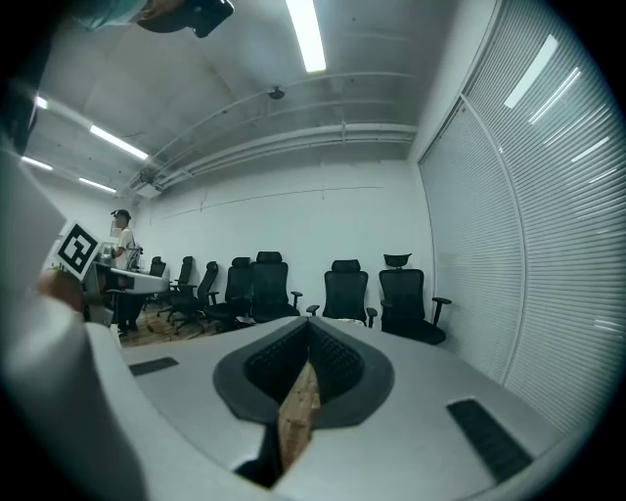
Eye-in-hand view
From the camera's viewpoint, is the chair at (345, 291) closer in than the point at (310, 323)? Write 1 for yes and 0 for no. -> 0
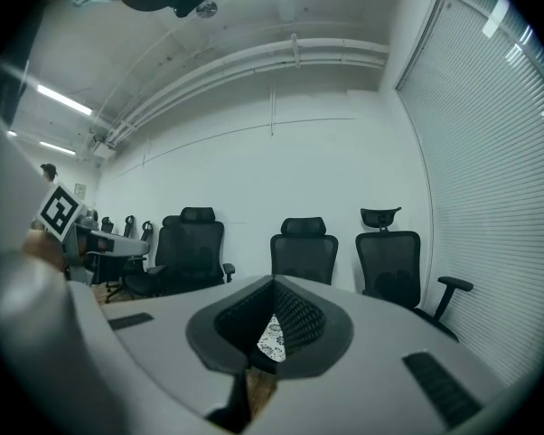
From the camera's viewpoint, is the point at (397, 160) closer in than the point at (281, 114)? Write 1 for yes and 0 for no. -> 1
